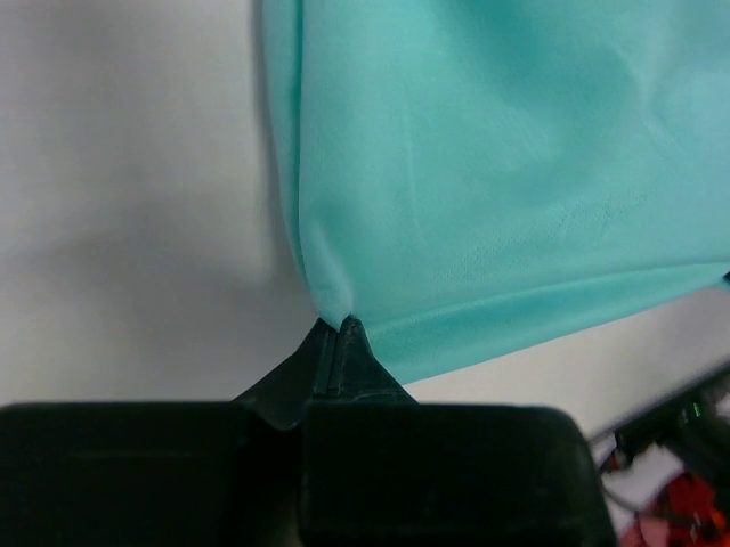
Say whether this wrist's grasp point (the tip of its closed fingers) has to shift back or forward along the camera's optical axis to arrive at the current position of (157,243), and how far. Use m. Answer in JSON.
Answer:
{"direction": "back", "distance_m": 0.020}

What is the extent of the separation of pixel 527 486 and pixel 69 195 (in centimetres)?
12.3

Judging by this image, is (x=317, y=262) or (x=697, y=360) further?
(x=697, y=360)

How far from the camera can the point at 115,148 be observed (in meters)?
0.112

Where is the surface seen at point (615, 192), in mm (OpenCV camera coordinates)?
(108, -36, 186)

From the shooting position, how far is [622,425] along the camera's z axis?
0.414m

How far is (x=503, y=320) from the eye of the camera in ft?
0.623

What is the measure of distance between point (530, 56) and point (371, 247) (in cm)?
8.4

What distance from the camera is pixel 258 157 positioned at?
0.425ft

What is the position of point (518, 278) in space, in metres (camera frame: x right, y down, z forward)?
(0.066, 0.000, 0.182)

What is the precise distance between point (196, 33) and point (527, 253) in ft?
0.447

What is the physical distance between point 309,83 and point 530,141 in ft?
0.288

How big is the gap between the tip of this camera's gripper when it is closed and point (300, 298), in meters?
0.023

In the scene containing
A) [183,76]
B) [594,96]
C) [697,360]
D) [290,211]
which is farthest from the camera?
[697,360]

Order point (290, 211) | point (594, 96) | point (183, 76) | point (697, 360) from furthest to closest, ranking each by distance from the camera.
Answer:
1. point (697, 360)
2. point (594, 96)
3. point (290, 211)
4. point (183, 76)

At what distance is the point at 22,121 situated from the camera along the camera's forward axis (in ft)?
0.330

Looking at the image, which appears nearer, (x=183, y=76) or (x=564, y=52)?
(x=183, y=76)

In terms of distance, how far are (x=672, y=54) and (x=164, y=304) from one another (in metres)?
0.210

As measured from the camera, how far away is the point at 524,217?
171 mm

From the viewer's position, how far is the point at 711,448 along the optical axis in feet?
1.339

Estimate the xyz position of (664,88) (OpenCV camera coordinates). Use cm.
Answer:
(12.4, -7.6, 17.8)

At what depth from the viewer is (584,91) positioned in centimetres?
16.4

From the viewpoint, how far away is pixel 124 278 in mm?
131

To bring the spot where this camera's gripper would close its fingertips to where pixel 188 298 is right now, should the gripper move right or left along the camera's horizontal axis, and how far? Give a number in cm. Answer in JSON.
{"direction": "left", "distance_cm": 4.9}

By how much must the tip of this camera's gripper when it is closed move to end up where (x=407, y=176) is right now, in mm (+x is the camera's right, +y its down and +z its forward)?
(23, -51, 1)

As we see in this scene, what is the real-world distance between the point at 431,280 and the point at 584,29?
0.330ft

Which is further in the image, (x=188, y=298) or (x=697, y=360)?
(x=697, y=360)
